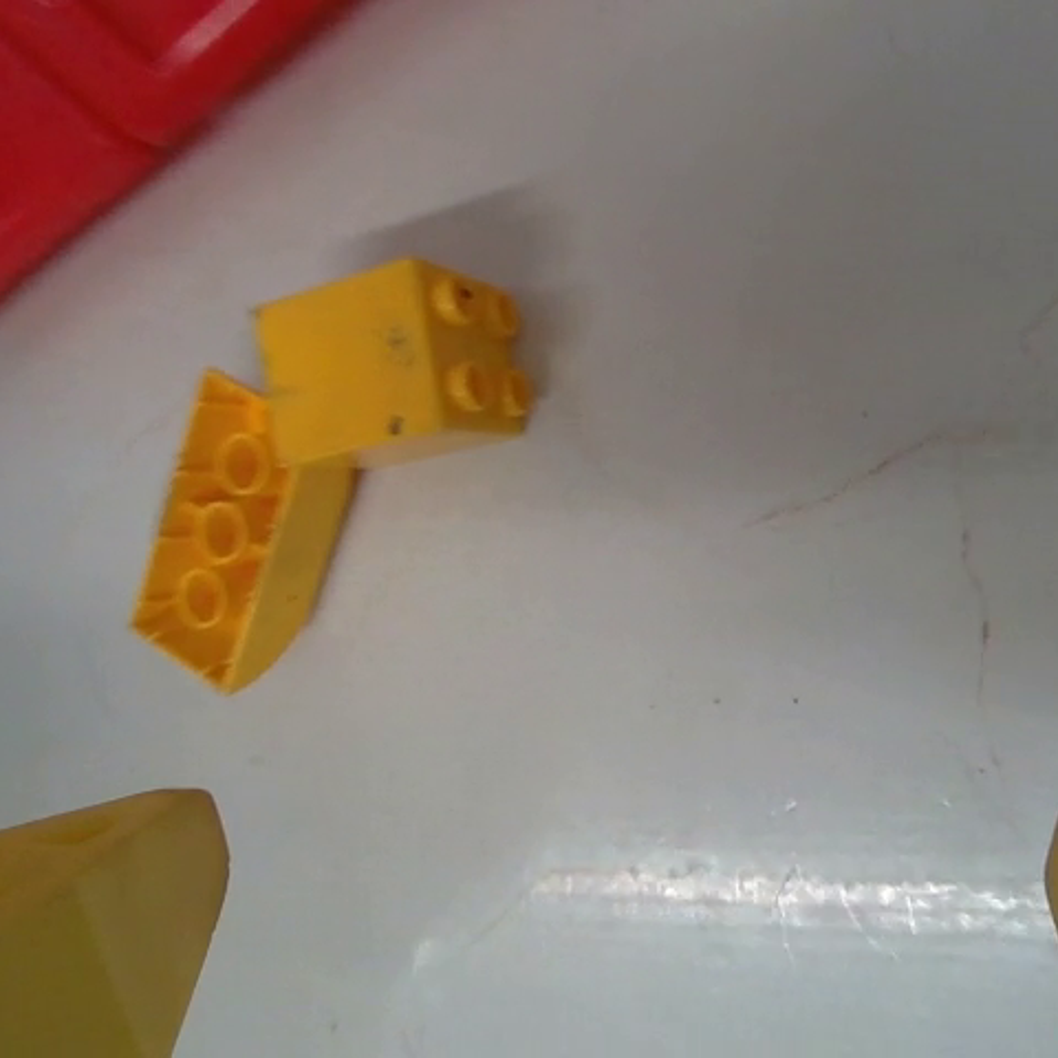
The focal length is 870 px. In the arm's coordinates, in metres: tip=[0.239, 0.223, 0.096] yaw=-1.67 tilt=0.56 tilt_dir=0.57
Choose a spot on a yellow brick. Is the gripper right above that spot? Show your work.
Yellow brick: pixel (389, 362)
Going straight down, the gripper lands at: (782, 690)
Gap right in the image ≈ -0.065 m
Gap up in the image ≈ 0.061 m
Image right, in the arm's axes = (cos(yaw), sin(yaw)) = (cos(-1.67), sin(-1.67)) = (-0.099, -0.995)
Image up, in the arm's axes = (-sin(yaw), cos(yaw)) = (0.995, -0.099)
Move = gap right × image right + gap up × image up = -0.065 × (-0.099, -0.995) + 0.061 × (0.995, -0.099) = (0.067, 0.059) m
Target = tip + move = (0.239, 0.223) + (0.067, 0.059) = (0.306, 0.282) m
Distance to move = √(0.067² + 0.059²) = 0.089 m
Lined up (within 0.02 m)? 0.089 ≥ 0.02, so no
